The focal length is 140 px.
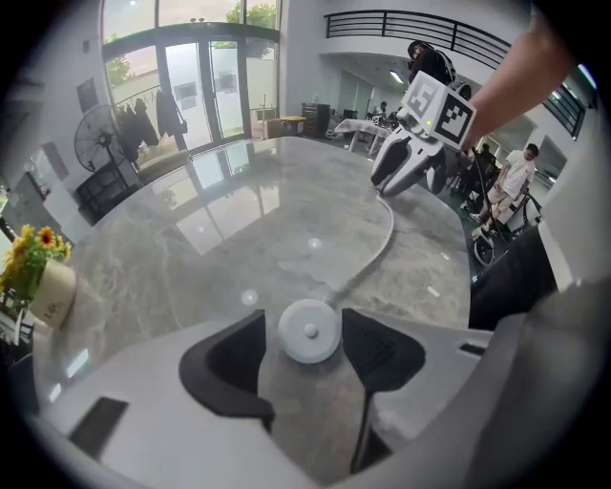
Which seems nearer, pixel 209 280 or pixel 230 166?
pixel 209 280

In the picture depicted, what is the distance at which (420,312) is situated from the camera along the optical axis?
11.6 cm

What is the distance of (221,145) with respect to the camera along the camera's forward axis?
2.739 meters

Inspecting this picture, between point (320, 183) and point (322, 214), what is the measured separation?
9.1cm

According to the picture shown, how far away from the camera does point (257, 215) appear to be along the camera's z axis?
189 millimetres

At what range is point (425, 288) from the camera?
0.135 m

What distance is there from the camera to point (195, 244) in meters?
0.152

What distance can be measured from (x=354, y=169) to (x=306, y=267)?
300 millimetres

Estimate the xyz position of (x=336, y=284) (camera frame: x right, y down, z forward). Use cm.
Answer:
(3.3, 4.1, 13.5)

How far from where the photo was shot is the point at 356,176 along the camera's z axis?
300mm

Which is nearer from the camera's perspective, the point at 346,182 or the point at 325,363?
the point at 325,363

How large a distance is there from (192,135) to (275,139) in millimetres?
3327

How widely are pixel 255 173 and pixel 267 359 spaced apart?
0.298m

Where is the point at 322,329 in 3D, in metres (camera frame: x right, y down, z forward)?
(0.014, 0.062, 0.091)

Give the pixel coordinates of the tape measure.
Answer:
[310,330]

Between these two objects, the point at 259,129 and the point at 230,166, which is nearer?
the point at 230,166

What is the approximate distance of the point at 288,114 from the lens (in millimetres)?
3093

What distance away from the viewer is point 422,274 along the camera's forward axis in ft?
0.486
